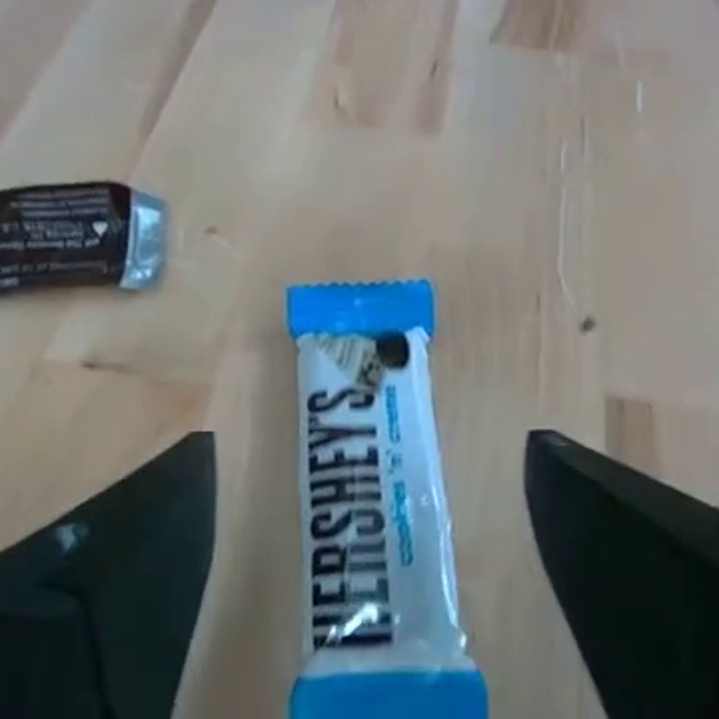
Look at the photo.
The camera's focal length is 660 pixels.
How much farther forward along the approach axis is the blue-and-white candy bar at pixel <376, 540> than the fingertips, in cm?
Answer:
0.5 cm.
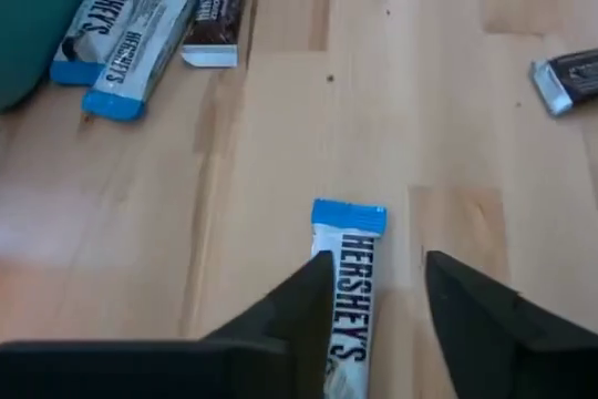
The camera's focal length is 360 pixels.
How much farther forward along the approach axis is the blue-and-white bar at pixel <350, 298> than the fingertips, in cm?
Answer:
2.9 cm.
